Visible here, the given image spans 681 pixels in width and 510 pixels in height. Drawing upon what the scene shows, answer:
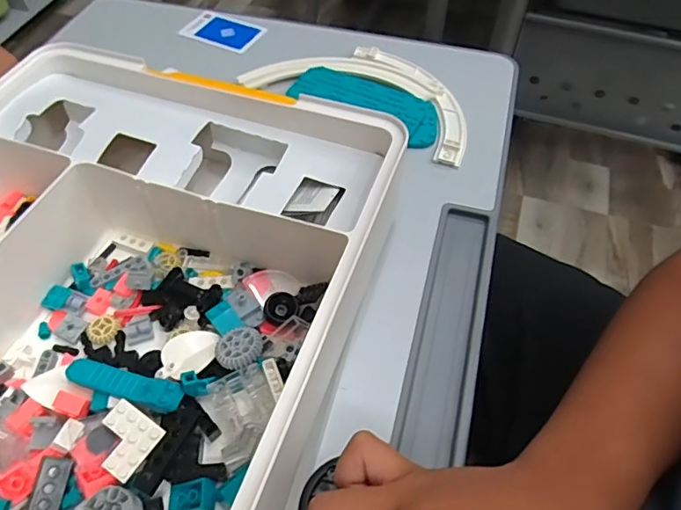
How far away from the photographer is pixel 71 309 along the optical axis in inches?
13.52

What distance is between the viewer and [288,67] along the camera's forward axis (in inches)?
20.63

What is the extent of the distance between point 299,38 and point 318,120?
0.836ft

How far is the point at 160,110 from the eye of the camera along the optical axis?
399 mm

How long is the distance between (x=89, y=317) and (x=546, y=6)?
1.00 m

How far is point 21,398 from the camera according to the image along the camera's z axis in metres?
0.30

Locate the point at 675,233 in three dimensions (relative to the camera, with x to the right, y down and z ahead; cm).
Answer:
(76.4, -4.9, 118.9)

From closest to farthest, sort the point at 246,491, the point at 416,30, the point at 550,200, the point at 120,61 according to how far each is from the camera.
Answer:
the point at 246,491 < the point at 120,61 < the point at 550,200 < the point at 416,30

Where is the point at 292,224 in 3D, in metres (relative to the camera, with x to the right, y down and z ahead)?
(-0.029, -0.018, 0.316)

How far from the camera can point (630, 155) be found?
4.485 feet

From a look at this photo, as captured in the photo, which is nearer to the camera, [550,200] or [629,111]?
[629,111]

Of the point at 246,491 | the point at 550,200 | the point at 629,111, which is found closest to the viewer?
the point at 246,491

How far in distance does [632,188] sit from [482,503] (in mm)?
1280

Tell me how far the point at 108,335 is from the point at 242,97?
192mm

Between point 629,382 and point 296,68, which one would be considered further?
point 296,68

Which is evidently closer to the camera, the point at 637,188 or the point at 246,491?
the point at 246,491

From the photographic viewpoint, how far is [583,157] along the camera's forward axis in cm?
141.1

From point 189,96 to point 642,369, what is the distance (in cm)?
35.7

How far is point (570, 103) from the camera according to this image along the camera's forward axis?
1097 millimetres

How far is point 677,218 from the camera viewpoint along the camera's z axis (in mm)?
1230

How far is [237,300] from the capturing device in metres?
0.34

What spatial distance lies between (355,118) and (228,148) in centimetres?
10.4

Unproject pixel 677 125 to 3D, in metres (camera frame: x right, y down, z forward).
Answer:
(0.687, -0.264, 1.061)
